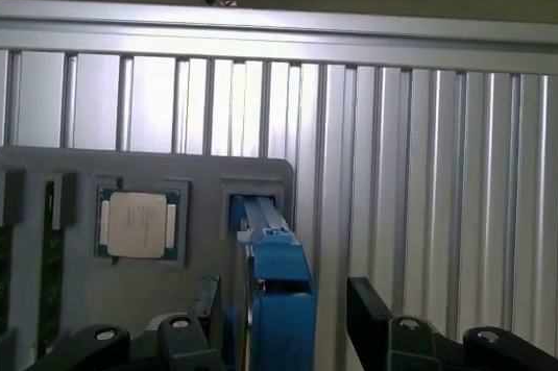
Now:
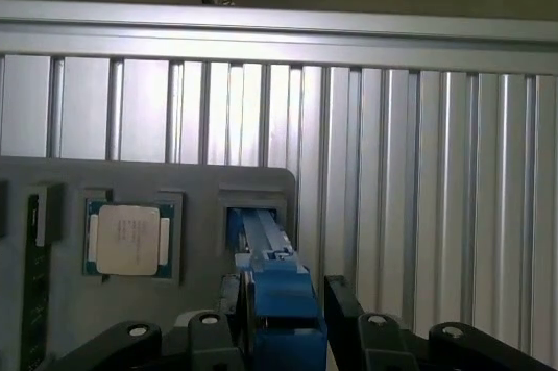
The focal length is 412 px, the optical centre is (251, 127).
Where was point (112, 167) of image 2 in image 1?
[121, 157]
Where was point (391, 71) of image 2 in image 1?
[384, 69]
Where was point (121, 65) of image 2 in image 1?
[131, 61]
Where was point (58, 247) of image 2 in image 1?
[72, 231]
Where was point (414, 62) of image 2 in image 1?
[406, 60]
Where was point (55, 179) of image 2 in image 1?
[69, 168]
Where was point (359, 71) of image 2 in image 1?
[354, 69]
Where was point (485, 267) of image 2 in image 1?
[471, 254]
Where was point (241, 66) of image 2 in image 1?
[243, 63]
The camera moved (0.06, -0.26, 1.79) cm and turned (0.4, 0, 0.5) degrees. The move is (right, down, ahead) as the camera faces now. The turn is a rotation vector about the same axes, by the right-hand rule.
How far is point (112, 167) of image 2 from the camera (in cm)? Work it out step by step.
Match in image 1: (121, 157)
Lens distortion: small
With the camera's turn undone = (121, 157) rotated by (-0.4, 0, -0.5) degrees = (121, 161)
Shift in x = 121 - 112 = 9 px, too small to triangulate
Depth by eye ≈ 26.1 cm
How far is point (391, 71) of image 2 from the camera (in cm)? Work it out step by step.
Match in image 1: (384, 69)
Lens distortion: small
With the camera's turn undone = (384, 69) rotated by (-0.4, 0, -0.5) degrees = (383, 71)
Shift in x = 383 - 391 = -8 px, too small to triangulate
Depth by eye ≈ 27.5 cm
